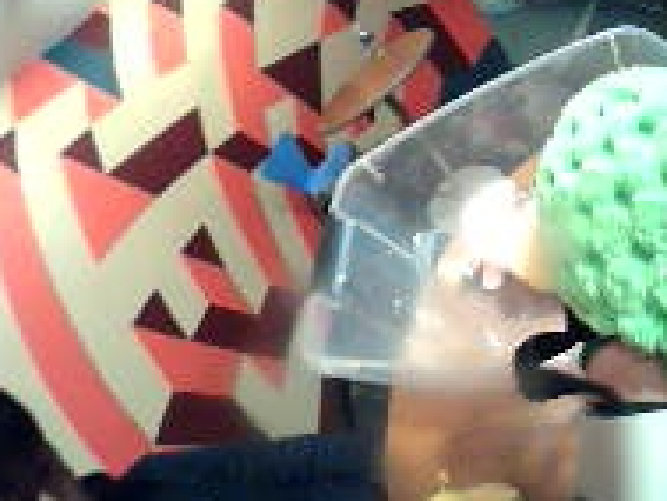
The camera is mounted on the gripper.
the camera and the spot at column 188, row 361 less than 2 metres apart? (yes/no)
Yes
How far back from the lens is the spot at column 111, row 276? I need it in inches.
39.7 inches
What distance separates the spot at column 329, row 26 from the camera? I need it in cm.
176.0 centimetres
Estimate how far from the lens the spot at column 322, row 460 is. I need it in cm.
41.3 centimetres
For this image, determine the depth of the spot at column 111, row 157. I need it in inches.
45.9 inches
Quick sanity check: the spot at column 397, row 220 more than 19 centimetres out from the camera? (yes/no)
Yes
